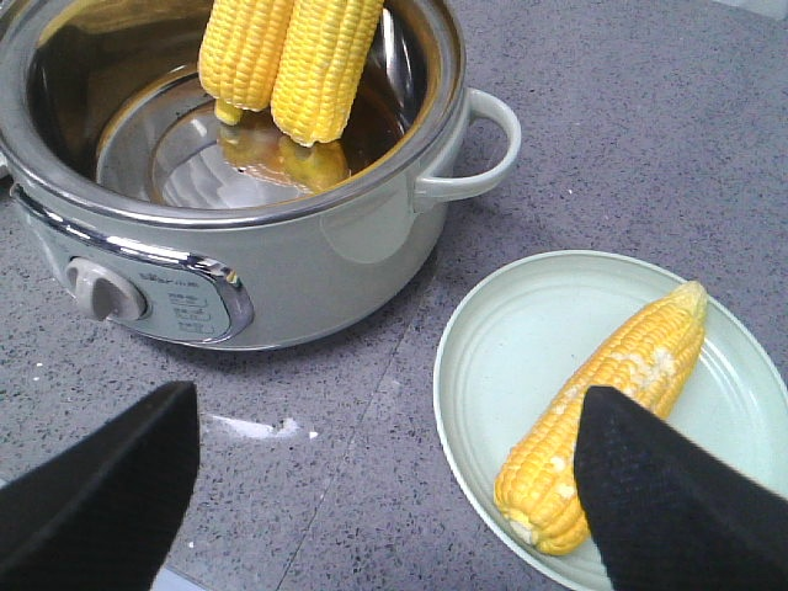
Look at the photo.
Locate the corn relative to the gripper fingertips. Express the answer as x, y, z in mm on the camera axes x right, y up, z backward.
-34, 164, -215
